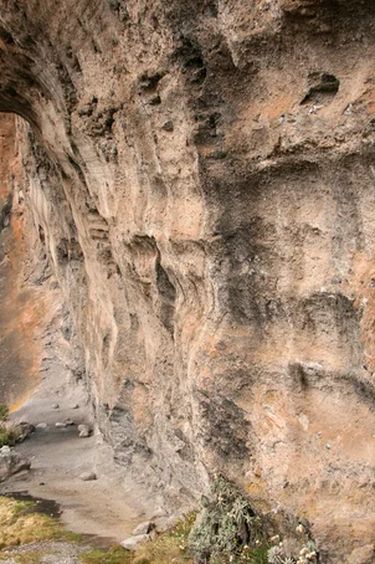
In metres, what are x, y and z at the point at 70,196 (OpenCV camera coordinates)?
(-2.15, -1.56, 11.55)

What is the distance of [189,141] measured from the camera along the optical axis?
19.0ft

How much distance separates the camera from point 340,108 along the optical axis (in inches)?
172

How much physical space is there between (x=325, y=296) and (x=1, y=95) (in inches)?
308

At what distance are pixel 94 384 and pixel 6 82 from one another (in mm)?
5661

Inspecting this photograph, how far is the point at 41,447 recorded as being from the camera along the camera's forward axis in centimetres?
1196

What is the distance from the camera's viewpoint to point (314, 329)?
5.02 m

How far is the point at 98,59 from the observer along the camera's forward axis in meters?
7.34

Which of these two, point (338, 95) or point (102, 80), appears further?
point (102, 80)

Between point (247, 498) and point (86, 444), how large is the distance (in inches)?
261

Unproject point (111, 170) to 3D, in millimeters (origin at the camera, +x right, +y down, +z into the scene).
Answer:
(-1013, -1474, 8381)

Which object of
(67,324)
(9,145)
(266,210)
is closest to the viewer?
(266,210)

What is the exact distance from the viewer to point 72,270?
1408 centimetres

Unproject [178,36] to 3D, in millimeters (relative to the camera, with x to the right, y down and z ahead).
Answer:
(-82, -2171, 5587)

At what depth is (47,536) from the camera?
7392 mm

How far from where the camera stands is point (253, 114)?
520 cm

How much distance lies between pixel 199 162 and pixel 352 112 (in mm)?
1743

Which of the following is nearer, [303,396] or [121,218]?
[303,396]

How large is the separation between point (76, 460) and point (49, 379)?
16.2 feet

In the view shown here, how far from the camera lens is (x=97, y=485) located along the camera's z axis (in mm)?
9477

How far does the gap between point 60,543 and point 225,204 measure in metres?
4.27

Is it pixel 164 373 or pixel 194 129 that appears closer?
pixel 194 129

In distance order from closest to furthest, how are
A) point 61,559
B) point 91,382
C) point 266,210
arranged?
1. point 266,210
2. point 61,559
3. point 91,382
